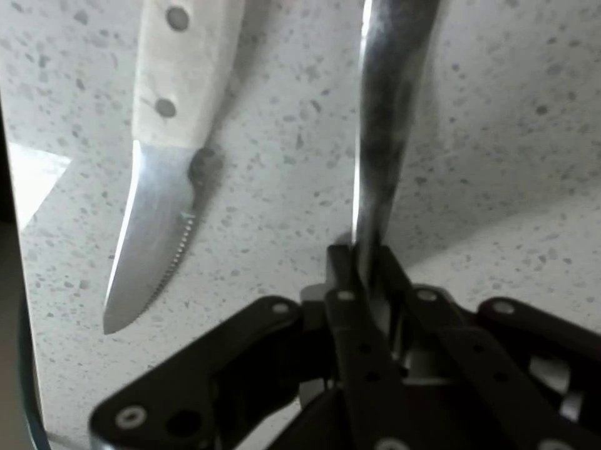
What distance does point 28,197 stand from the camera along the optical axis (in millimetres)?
159

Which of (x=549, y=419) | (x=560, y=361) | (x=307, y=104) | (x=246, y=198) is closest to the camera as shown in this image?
(x=549, y=419)

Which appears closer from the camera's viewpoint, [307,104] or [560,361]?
[560,361]

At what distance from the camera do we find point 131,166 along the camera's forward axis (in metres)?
0.149

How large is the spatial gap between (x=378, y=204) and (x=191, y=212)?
0.062m

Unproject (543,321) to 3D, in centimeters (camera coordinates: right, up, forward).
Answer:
(6.0, -2.4, 11.8)

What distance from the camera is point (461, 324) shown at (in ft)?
0.373

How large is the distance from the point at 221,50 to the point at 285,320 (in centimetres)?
6.8

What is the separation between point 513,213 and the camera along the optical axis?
159 millimetres

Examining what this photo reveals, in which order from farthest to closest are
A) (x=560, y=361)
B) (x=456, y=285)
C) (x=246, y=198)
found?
1. (x=456, y=285)
2. (x=246, y=198)
3. (x=560, y=361)

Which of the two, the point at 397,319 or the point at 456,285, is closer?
the point at 397,319

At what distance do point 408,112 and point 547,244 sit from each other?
0.254ft

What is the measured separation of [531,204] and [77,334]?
20.0cm

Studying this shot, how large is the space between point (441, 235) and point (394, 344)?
0.049 metres

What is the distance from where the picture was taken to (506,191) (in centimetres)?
15.3

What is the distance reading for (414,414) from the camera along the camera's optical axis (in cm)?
8.6

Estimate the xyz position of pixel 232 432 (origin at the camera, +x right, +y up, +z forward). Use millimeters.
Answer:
(-15, -46, 100)

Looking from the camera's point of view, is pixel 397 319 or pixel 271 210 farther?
pixel 271 210

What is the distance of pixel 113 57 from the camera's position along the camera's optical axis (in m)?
0.125

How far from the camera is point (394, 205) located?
15.8 centimetres

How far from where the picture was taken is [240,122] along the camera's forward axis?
138mm

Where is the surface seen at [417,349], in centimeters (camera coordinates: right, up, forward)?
(3.0, -3.2, 12.0)

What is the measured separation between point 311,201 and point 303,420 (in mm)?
84
